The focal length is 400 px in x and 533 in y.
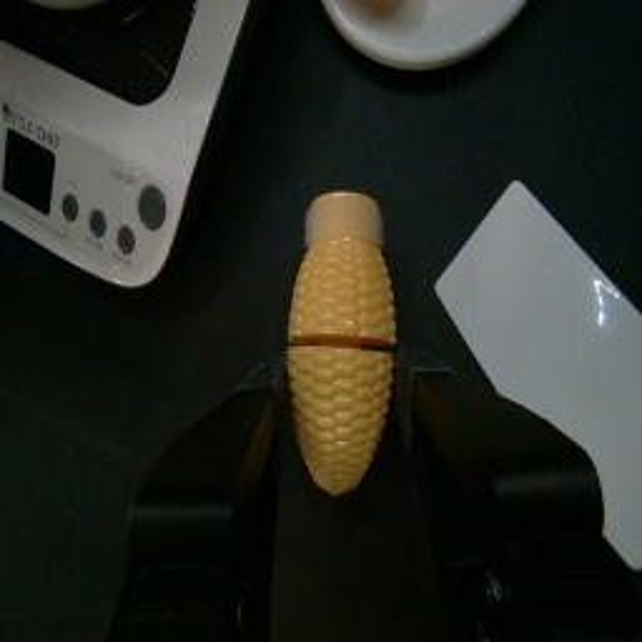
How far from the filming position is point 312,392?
124mm

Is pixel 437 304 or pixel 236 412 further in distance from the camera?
pixel 437 304

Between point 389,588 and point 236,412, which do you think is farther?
point 389,588

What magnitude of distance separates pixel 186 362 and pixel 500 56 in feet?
0.56

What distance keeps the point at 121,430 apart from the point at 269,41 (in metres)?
0.16

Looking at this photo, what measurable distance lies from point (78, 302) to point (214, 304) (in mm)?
76

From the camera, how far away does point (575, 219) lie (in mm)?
152

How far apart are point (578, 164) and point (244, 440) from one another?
0.15m

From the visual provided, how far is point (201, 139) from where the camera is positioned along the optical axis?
152 mm

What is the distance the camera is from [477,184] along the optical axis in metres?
0.16

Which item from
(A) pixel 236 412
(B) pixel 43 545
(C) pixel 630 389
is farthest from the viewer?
(B) pixel 43 545

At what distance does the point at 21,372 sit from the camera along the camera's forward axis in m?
0.20

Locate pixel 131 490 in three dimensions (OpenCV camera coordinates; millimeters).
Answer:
(-89, 60, 185)

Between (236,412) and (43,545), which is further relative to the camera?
(43,545)

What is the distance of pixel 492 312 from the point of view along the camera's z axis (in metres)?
0.16

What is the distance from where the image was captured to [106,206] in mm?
160

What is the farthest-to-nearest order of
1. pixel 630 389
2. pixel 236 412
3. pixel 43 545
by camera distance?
pixel 43 545, pixel 630 389, pixel 236 412

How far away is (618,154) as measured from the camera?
15.0 cm

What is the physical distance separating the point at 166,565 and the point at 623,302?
164 mm

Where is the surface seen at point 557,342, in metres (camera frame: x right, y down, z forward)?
(0.091, 0.006, 0.150)

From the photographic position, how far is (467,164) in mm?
163

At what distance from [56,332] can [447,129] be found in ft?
0.67

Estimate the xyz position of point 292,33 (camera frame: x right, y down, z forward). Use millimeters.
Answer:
(-13, -102, 185)
